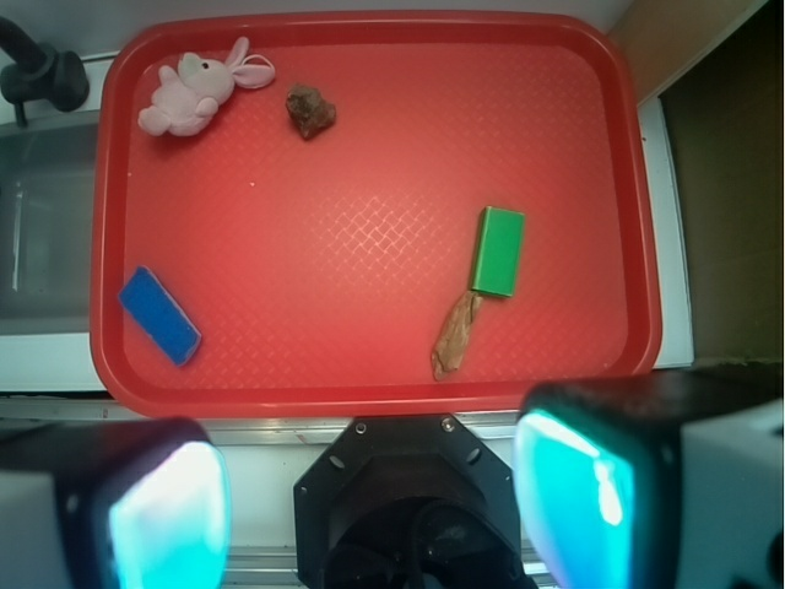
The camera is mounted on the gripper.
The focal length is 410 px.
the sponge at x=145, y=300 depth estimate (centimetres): 28.5
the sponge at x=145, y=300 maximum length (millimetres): 73
